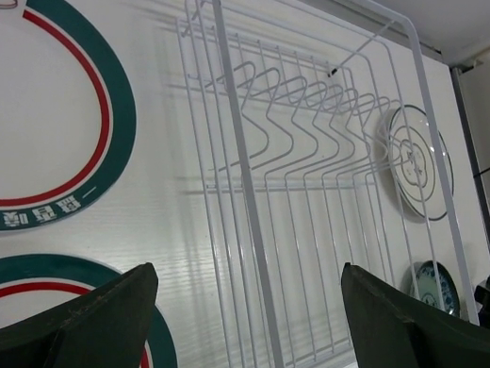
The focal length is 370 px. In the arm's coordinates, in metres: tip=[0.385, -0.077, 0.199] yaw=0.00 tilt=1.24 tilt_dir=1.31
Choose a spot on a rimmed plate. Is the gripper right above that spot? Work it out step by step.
Rimmed plate: pixel (47, 125)
Where the gripper would land: (114, 304)
Error right in the picture ≈ -0.067 m
Error up in the picture ≈ 0.133 m
Picture right, in the arm's axes = (cos(yaw), sin(yaw)) = (cos(0.00), sin(0.00)) = (1.000, 0.000)
Picture up, in the arm's axes = (-sin(yaw), cos(yaw)) = (0.000, 1.000)
Move = error right * picture right + error up * picture up = -0.067 * (1.000, 0.000) + 0.133 * (0.000, 1.000) = (-0.067, 0.133) m
New position = tip + move = (0.385, -0.077) + (-0.067, 0.133) = (0.318, 0.056) m
Distance to move = sqrt((-0.067)^2 + 0.133^2) = 0.149 m
Lined up (within 0.02 m)? 0.149 >= 0.02, so no
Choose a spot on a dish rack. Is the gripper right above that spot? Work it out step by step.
Dish rack: pixel (290, 104)
Where the gripper would land: (114, 304)
Error right in the picture ≈ 0.187 m
Error up in the picture ≈ 0.253 m
Picture right, in the arm's axes = (cos(yaw), sin(yaw)) = (cos(0.00), sin(0.00)) = (1.000, 0.000)
Picture up, in the arm's axes = (-sin(yaw), cos(yaw)) = (0.000, 1.000)
Move = error right * picture right + error up * picture up = 0.187 * (1.000, 0.000) + 0.253 * (0.000, 1.000) = (0.187, 0.253) m
New position = tip + move = (0.385, -0.077) + (0.187, 0.253) = (0.572, 0.176) m
Distance to move = sqrt(0.187^2 + 0.253^2) = 0.315 m
Lined up (within 0.02 m)? 0.315 >= 0.02, so no
